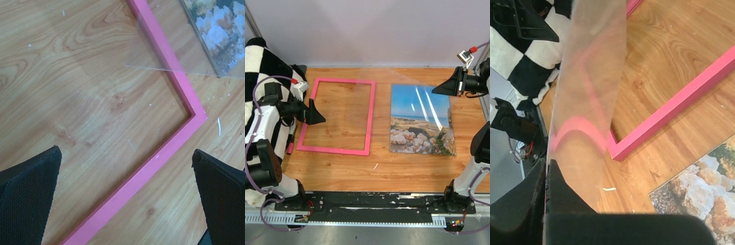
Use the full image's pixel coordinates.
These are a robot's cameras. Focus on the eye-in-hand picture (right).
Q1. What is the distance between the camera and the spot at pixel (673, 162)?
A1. 0.480 m

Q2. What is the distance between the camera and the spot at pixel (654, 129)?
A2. 0.517 m

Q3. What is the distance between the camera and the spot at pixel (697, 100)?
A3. 0.494 m

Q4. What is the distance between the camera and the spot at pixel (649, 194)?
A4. 0.479 m

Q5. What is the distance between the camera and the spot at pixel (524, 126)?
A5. 0.744 m

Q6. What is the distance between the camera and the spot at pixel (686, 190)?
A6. 0.442 m

